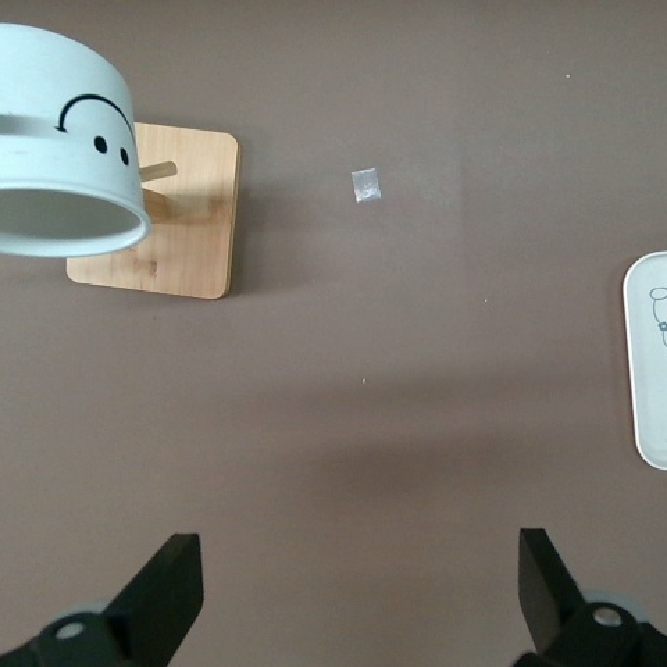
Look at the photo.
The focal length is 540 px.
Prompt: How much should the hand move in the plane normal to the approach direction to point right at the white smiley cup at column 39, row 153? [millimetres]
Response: 152 left, 139 up

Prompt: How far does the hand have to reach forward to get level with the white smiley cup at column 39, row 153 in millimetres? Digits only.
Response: 90

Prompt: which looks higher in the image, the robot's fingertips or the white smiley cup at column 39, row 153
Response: the white smiley cup at column 39, row 153

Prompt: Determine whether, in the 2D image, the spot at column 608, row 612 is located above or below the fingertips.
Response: below

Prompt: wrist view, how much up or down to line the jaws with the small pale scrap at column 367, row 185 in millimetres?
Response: 180 up

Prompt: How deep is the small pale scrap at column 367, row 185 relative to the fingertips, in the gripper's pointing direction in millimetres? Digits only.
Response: 379

